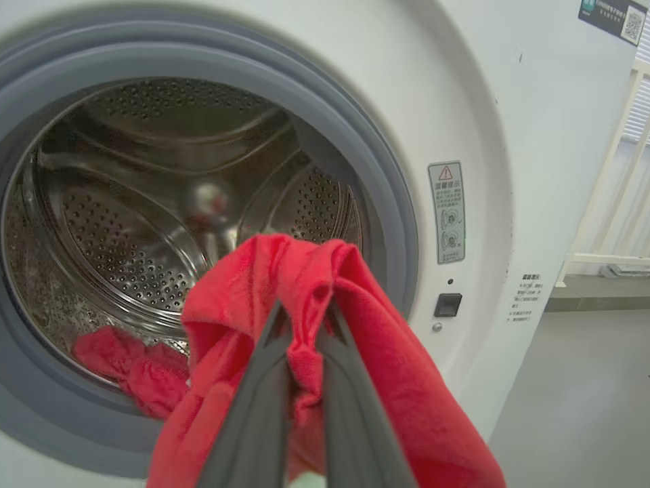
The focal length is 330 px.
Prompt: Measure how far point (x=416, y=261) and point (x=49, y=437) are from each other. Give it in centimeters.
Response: Best guess: 31.3 cm.

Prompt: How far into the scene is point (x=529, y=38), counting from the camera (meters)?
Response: 0.204 m or so.

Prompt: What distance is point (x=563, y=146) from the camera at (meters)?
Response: The depth is 0.234 m.

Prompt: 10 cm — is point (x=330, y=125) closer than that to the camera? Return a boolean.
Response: False

